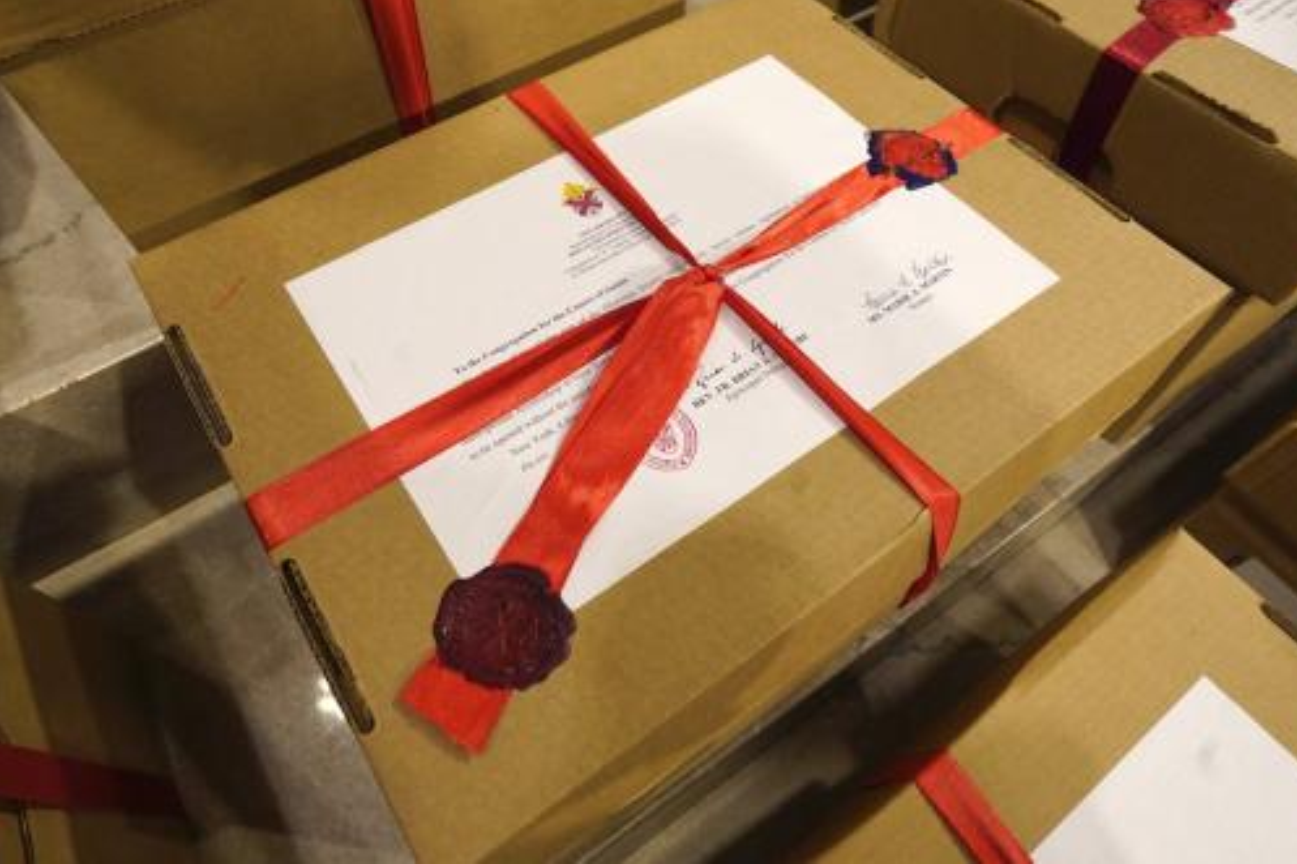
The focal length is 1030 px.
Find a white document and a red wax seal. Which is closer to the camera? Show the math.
White document: pixel (609, 262), depth ≈ 45.3 cm
Red wax seal: pixel (502, 627), depth ≈ 36.6 cm
Depths: 36.6 < 45.3
Closer to the camera: red wax seal
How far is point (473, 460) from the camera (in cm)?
39.8
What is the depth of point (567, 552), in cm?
38.1
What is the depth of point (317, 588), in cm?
37.6
